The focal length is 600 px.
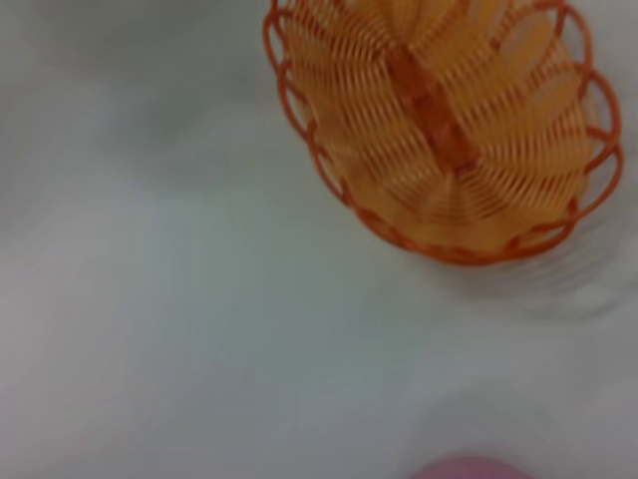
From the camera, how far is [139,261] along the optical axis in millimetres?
281

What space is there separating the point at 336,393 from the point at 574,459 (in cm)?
9.3

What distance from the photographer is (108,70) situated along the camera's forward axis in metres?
0.322

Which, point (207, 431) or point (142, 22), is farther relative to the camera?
point (142, 22)

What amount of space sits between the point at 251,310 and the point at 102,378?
0.232ft

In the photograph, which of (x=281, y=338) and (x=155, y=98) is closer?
(x=281, y=338)

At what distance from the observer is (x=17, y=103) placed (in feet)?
1.058

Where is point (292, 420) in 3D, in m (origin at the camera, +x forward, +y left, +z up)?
(0.248, 0.013, -0.073)

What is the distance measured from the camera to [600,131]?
0.769 ft

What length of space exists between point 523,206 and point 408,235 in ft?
0.164

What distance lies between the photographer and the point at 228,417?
0.251 meters

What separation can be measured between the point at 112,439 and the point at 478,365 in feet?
0.508

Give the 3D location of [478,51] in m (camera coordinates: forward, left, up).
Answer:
(0.279, -0.071, 0.087)

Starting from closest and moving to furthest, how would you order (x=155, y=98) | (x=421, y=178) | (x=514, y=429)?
(x=514, y=429) → (x=421, y=178) → (x=155, y=98)

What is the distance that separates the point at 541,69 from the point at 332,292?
5.14 inches

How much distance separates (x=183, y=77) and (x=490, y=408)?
21.8 centimetres

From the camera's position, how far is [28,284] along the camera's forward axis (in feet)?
0.936

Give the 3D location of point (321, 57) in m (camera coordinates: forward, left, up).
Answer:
(0.285, 0.002, 0.086)

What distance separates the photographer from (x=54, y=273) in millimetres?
285

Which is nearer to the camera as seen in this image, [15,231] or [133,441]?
[133,441]

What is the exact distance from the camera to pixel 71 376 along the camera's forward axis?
267mm

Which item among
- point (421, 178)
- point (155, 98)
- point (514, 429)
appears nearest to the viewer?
point (514, 429)

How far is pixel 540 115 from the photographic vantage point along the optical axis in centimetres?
25.9
